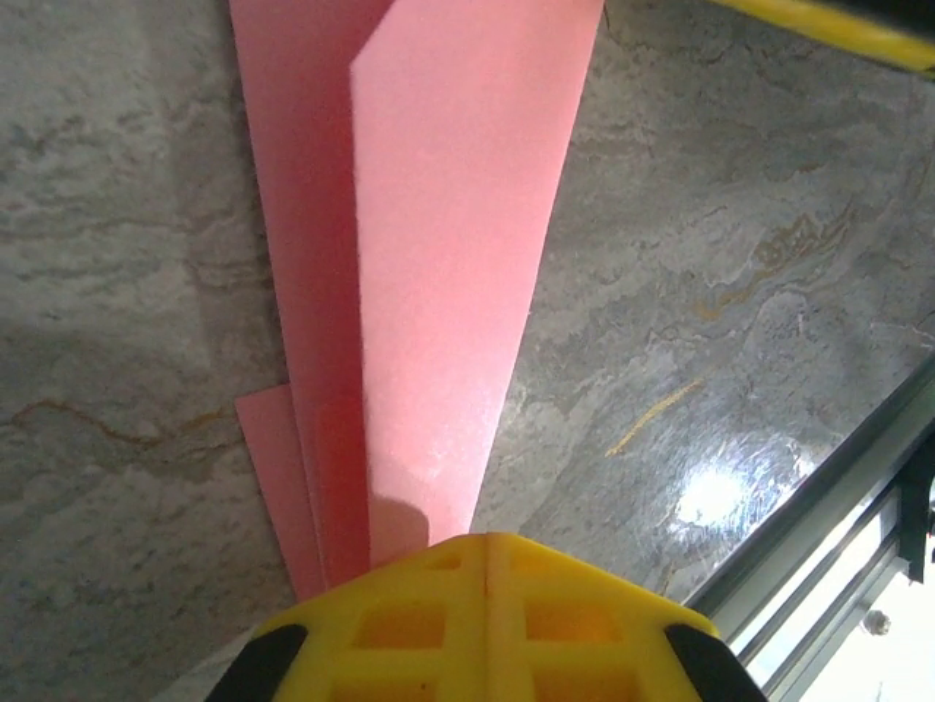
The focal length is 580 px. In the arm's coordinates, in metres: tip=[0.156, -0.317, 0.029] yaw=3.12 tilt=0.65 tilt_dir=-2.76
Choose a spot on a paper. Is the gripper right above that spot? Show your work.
Paper: pixel (439, 293)
Where the gripper would land: (445, 537)
Offset right in the image ≈ -0.004 m
Offset up in the image ≈ 0.045 m
Image right, in the arm's axes = (cos(yaw), sin(yaw)) = (cos(3.12), sin(3.12)) = (-1.000, 0.022)
Image up, in the arm's axes = (-sin(yaw), cos(yaw)) = (-0.022, -1.000)
Move = offset right × image right + offset up × image up = -0.004 × (-1.000, 0.022) + 0.045 × (-0.022, -1.000) = (0.003, -0.045) m
Goal = tip + move = (0.156, -0.317) + (0.003, -0.045) = (0.159, -0.362) m
Distance to move = √(0.003² + (-0.045)²) = 0.045 m
Lined up (within 0.02 m)? 0.045 ≥ 0.02, so no
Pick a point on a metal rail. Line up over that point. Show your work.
Metal rail: pixel (833, 571)
Where the gripper would land: (445, 537)
Offset right in the image ≈ 0.183 m
Offset up in the image ≈ -0.078 m
Image right, in the arm's axes = (cos(yaw), sin(yaw)) = (cos(3.12), sin(3.12)) = (-1.000, 0.022)
Image up, in the arm's axes = (-sin(yaw), cos(yaw)) = (-0.022, -1.000)
Move = offset right × image right + offset up × image up = 0.183 × (-1.000, 0.022) + (-0.078) × (-0.022, -1.000) = (-0.181, 0.082) m
Goal = tip + move = (0.156, -0.317) + (-0.181, 0.082) = (-0.025, -0.235) m
Distance to move = √((-0.181)² + 0.082²) = 0.199 m
Lined up before moving (within 0.02 m)? 0.199 ≥ 0.02, so no
